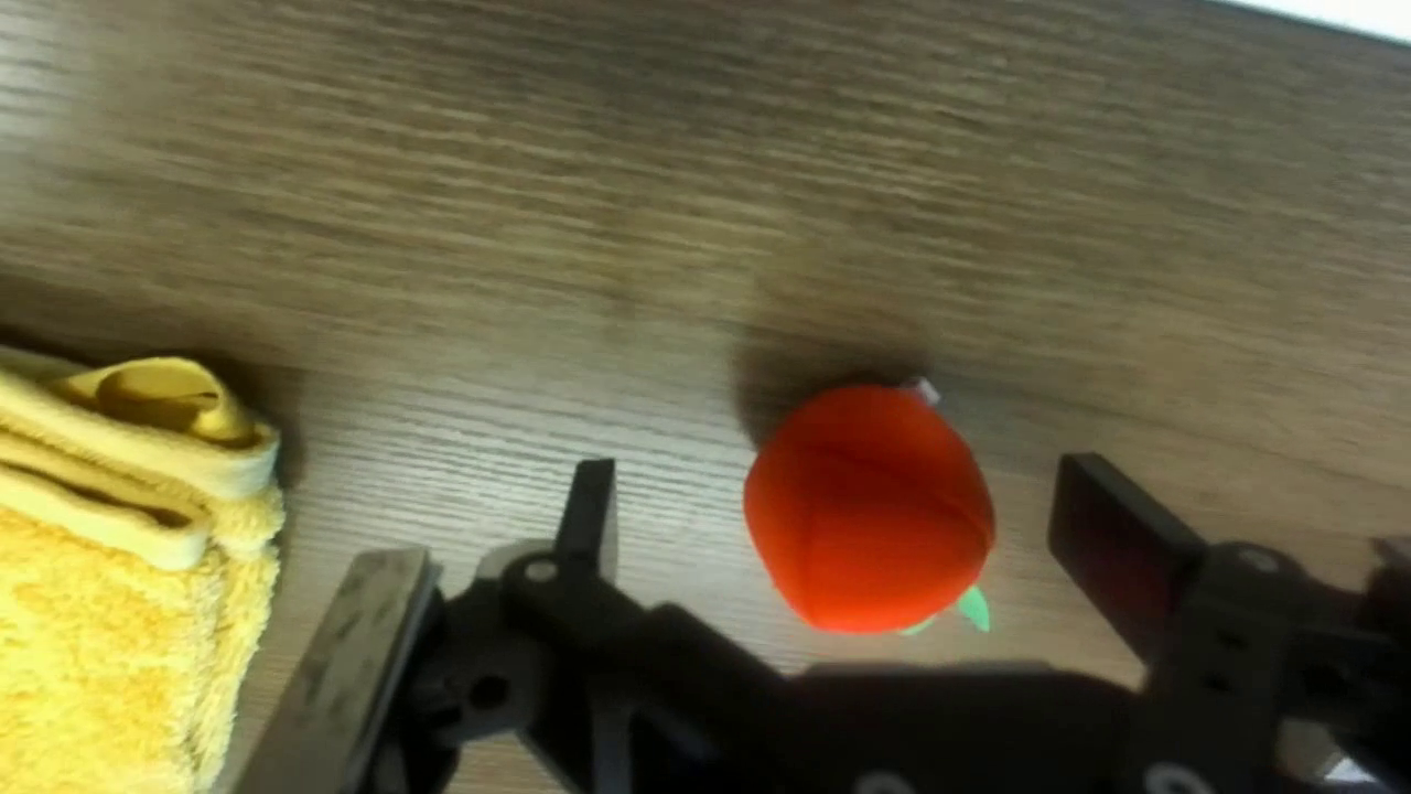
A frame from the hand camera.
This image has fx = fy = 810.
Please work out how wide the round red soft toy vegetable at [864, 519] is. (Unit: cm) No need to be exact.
5 cm
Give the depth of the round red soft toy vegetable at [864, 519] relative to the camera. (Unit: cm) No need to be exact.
15 cm
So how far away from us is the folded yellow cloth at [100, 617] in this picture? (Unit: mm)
191 mm
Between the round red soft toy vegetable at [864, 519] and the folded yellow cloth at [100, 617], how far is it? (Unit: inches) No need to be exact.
7 in
